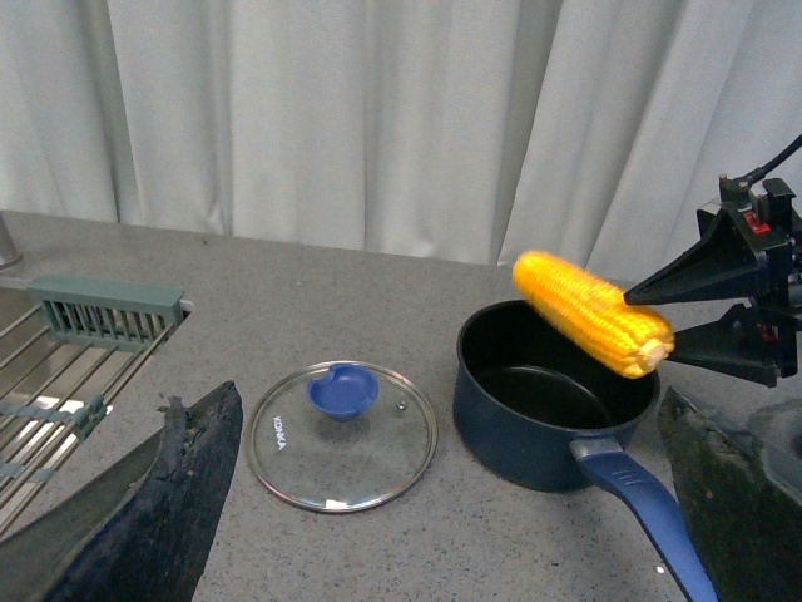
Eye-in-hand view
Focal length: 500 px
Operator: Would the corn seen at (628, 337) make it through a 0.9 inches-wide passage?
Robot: no
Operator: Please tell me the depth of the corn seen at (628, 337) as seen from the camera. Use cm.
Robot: 31.6 centimetres
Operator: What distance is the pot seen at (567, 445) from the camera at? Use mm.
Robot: 365 millimetres
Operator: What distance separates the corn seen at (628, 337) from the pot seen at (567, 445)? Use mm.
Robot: 98 millimetres
